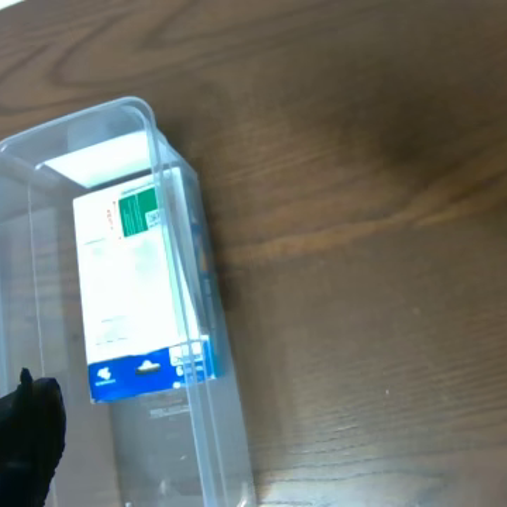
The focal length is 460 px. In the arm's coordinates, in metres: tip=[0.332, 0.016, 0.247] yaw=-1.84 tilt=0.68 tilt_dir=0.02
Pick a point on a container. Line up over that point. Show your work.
Container: pixel (157, 452)
Spot straight below the gripper: (366, 372)
Error right in the image ≈ -0.167 m
Error up in the image ≈ -0.066 m
Image right, in the arm's axes = (cos(yaw), sin(yaw)) = (cos(-1.84), sin(-1.84)) = (-0.266, -0.964)
Image up, in the arm's axes = (-sin(yaw), cos(yaw)) = (0.964, -0.266)
Move = error right · image right + error up · image up = -0.167 · (-0.266, -0.964) + (-0.066) · (0.964, -0.266) = (-0.019, 0.179) m
New position = tip + move = (0.332, 0.016) + (-0.019, 0.179) = (0.313, 0.195) m
Length of the move = √((-0.019)² + 0.179²) = 0.180 m
Lined up already (within 0.02 m)? 0.180 ≥ 0.02, so no
